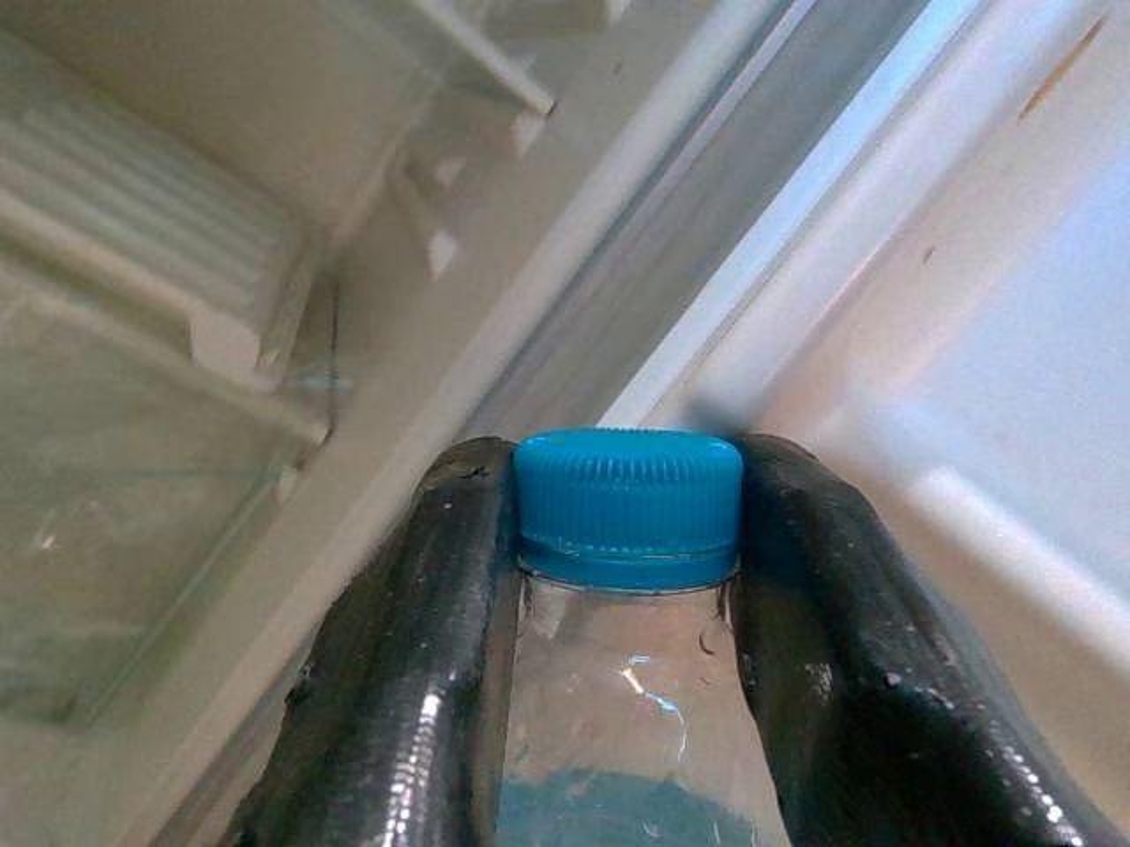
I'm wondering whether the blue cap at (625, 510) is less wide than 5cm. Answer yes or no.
yes
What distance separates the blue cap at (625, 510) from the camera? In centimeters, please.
8.2cm
